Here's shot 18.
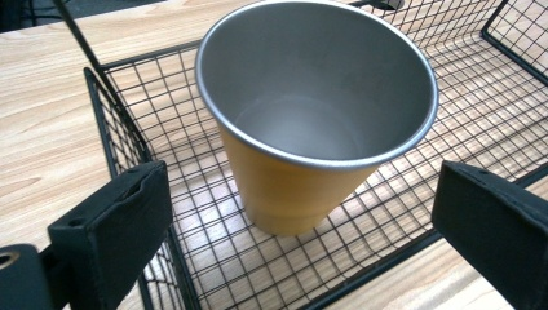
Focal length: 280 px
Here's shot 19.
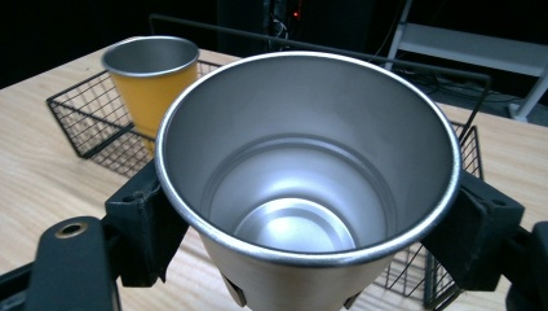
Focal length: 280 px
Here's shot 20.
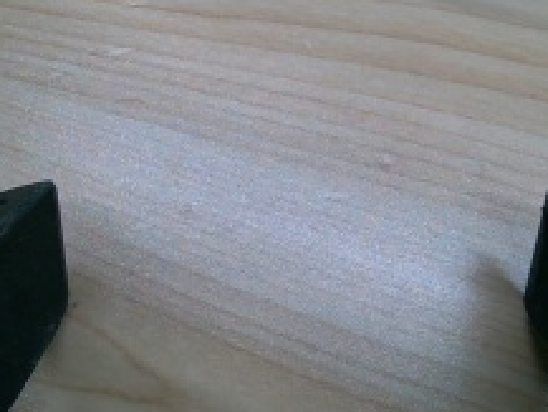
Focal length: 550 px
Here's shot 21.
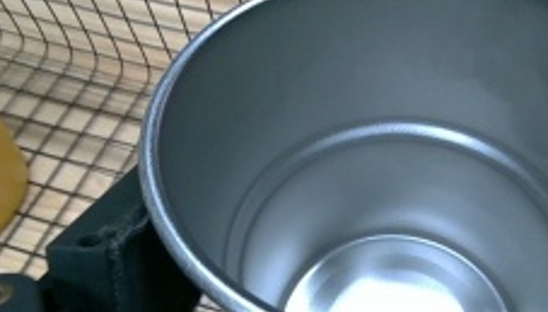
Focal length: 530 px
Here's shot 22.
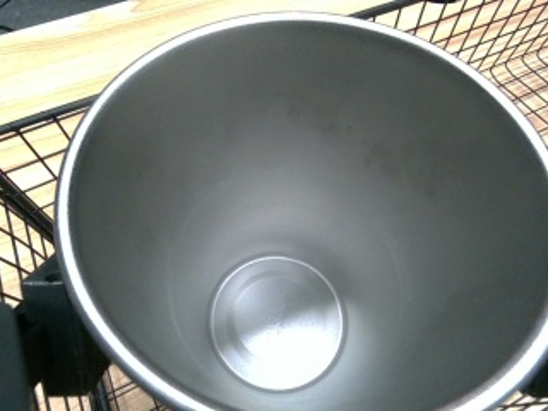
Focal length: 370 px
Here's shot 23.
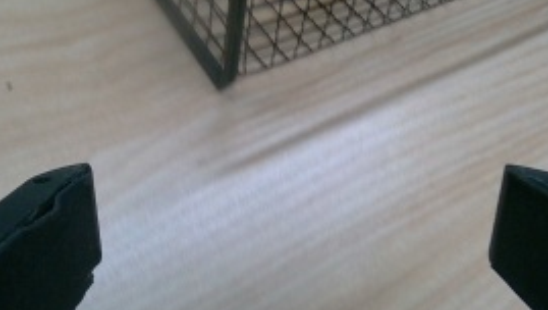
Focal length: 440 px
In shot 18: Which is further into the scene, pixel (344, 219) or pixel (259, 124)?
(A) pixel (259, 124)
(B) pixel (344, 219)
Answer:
(B)
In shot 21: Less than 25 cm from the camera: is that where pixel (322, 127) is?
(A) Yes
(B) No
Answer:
(A)
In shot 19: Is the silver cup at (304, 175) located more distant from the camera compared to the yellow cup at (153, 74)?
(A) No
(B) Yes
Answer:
(A)
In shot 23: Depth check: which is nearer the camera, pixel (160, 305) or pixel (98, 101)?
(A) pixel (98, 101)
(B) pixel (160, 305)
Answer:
(B)
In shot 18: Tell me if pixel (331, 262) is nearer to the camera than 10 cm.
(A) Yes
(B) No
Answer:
(B)
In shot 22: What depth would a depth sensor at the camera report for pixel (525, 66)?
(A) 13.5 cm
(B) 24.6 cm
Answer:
(B)
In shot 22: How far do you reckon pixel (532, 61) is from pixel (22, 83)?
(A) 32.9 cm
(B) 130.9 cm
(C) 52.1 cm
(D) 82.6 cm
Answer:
(A)
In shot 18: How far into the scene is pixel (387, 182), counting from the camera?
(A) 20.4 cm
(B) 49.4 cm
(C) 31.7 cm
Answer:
(A)
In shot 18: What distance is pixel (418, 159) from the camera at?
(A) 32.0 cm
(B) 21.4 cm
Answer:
(B)
